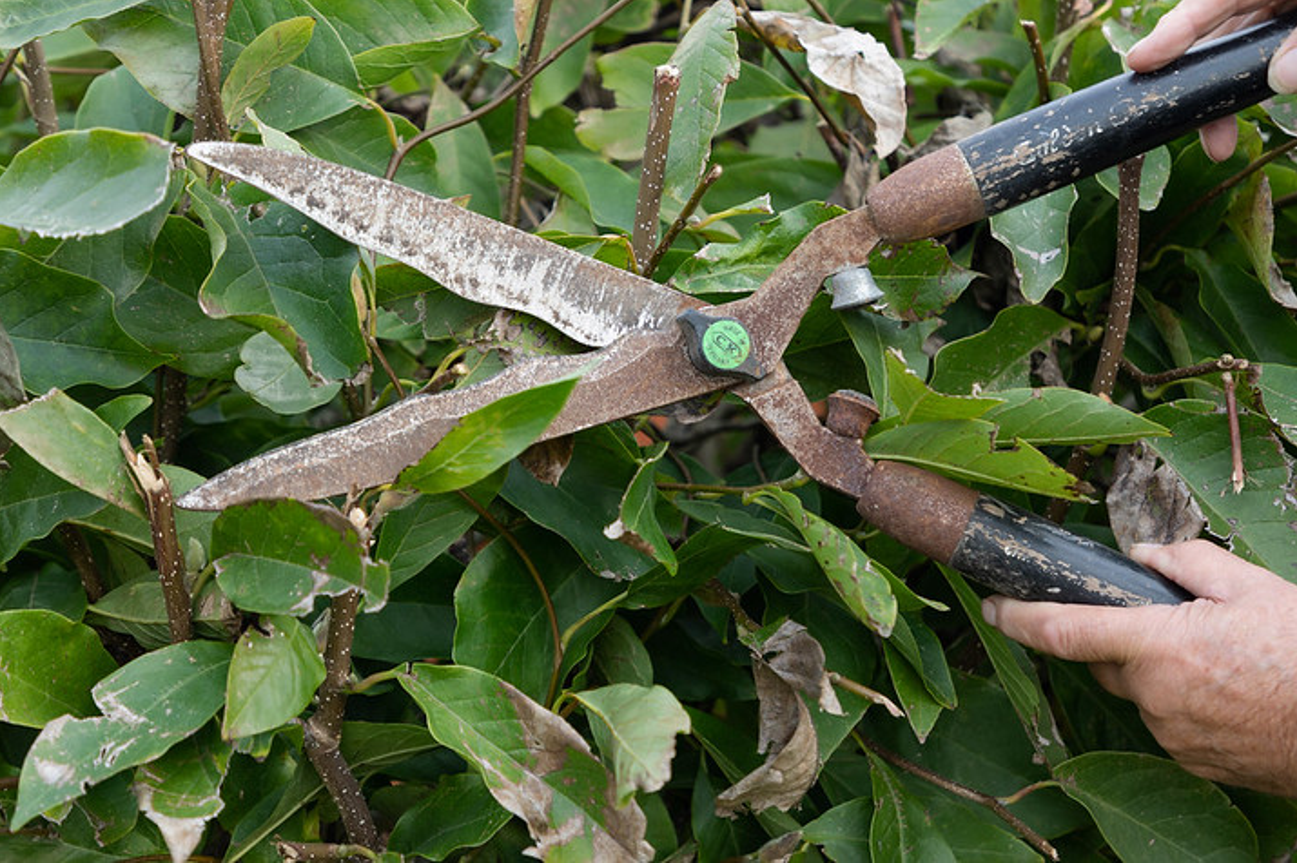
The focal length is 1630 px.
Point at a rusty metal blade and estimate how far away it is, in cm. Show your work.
Pixel: (439, 412)
Opposite edges: (178, 499), (728, 379)
Size in the image = √((728 − 178)² + (499 − 379)²) = 563 px
Physical size ≈ 23.4 cm
Distance from the camera = focal length × physical size ÷ size in the image = 1630 × 23.4 ÷ 563 = 67.7 cm
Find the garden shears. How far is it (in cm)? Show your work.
Pixel: (760, 323)
Opposite edges: (180, 504), (1268, 87)
Size in the image = √((1268 − 180)² + (504 − 87)²) = 1165 px
Physical size ≈ 52.4 cm
Distance from the camera = focal length × physical size ÷ size in the image = 1630 × 52.4 ÷ 1165 = 73.3 cm
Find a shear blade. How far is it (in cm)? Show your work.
Pixel: (458, 243)
Opposite edges: (193, 145), (668, 323)
Size in the image = √((668 − 193)² + (323 − 145)²) = 507 px
Physical size ≈ 22.7 cm
Distance from the camera = focal length × physical size ÷ size in the image = 1630 × 22.7 ÷ 507 = 73.0 cm
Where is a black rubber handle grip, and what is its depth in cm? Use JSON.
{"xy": [1121, 115], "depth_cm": 74.2}
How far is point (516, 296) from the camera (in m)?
0.73
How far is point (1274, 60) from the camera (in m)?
0.75
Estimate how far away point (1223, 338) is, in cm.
86.7
